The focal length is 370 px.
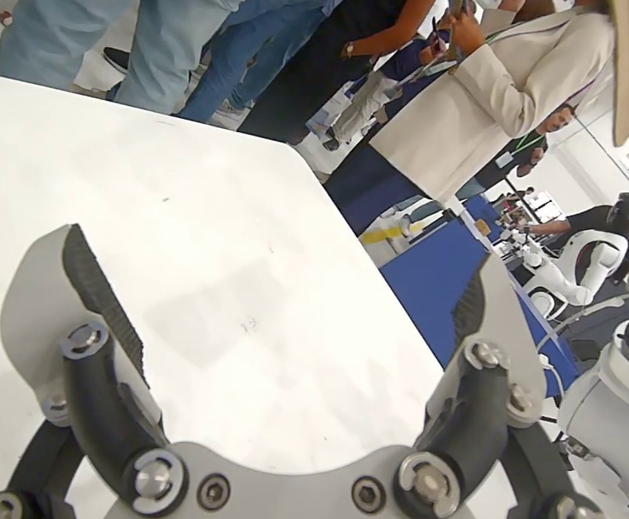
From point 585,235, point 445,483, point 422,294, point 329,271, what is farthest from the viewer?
point 585,235

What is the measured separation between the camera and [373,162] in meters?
1.110

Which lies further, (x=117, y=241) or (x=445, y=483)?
(x=117, y=241)

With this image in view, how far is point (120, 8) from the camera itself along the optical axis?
0.632 m

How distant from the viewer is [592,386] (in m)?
0.311

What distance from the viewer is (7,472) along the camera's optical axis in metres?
0.182

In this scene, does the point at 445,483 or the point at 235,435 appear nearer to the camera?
the point at 445,483

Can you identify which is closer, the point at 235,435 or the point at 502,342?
the point at 502,342

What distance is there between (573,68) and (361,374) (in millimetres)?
897

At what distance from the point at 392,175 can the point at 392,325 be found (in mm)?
587

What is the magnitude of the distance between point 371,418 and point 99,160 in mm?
429

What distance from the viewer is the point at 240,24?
3.620 feet

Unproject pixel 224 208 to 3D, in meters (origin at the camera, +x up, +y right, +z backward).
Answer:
(0.067, -0.118, -0.472)

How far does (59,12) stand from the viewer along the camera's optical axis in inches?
22.88

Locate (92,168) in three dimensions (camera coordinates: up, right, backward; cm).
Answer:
(9.1, -22.0, -33.9)

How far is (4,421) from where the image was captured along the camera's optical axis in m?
0.192

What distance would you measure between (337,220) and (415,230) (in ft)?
10.117

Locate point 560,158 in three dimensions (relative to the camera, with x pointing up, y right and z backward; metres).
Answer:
(1.673, 4.064, -6.087)

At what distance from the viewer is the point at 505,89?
89.0cm

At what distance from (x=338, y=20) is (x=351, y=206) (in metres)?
0.874

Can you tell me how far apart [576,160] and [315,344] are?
7.181 metres

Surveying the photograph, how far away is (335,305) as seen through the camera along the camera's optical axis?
544 mm

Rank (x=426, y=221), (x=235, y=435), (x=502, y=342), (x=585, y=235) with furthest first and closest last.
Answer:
(x=426, y=221) → (x=585, y=235) → (x=235, y=435) → (x=502, y=342)
